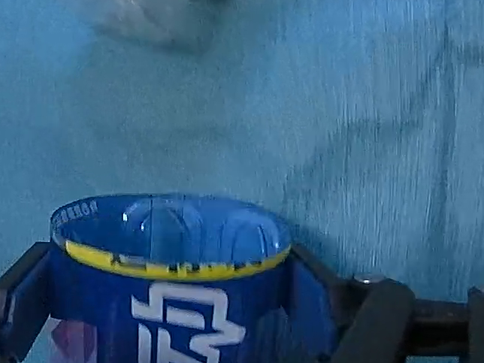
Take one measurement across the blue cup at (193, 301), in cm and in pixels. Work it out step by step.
True span ≈ 5.3 cm
Edges: (52, 301), (285, 301)
Span in the image = 285 - 52 = 233 px
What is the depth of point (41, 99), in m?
0.246
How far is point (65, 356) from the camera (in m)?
0.121
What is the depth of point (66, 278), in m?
0.118
